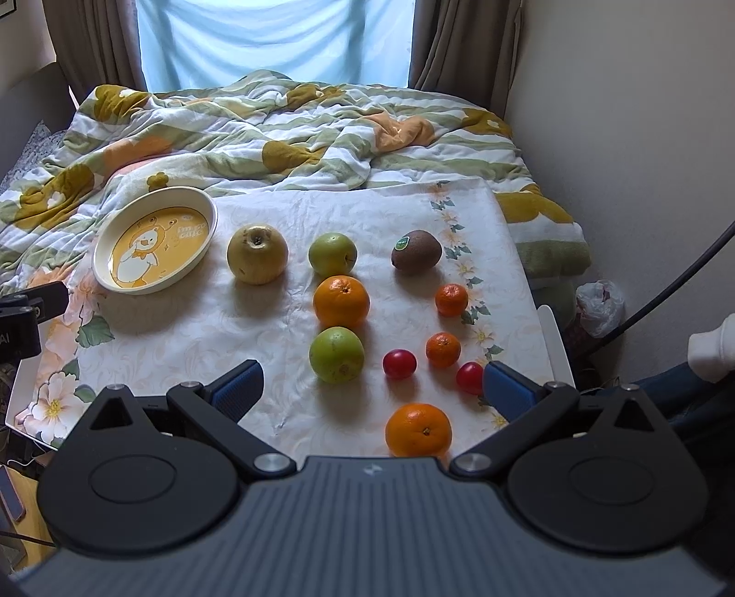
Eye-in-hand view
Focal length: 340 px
(1) Sweeping sideways from the photo's centre, which direction gets you to the edge without ever passing the plate at pixel (156, 239), left or right?
Solution: right
(2) Would you be wrong to say the cloth at pixel (197, 328) is in neither the centre nor the right of the picture?
Solution: no
